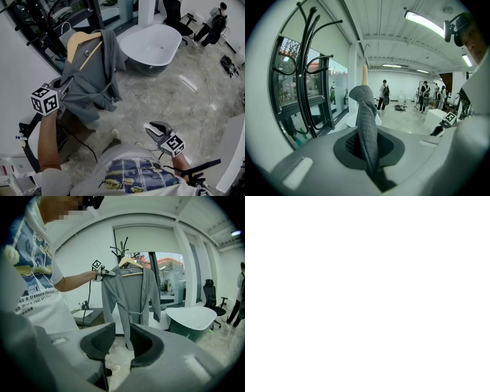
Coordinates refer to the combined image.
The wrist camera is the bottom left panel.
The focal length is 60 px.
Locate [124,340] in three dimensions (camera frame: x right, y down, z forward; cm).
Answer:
(2.2, 95.7, 101.0)

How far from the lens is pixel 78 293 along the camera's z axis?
3.430ft

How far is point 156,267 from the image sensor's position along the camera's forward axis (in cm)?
100.7

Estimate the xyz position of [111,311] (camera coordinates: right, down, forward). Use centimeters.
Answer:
(-9.8, 14.3, 45.6)

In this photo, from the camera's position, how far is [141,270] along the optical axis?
1.489 feet

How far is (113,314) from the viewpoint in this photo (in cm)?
103.4

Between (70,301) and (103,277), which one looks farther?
(70,301)

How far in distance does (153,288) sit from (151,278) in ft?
0.283

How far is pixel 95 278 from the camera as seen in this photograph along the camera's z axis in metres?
0.395

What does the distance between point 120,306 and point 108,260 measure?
2.768 ft

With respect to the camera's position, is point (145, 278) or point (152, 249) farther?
point (152, 249)

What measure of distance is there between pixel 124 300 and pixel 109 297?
0.387 feet

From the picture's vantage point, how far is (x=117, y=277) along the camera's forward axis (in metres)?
0.431

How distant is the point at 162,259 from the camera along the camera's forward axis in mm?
1009

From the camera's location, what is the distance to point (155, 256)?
971 mm

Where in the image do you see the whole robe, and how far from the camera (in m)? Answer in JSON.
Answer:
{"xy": [130, 291], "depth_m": 0.463}

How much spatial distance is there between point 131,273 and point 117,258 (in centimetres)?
77.0
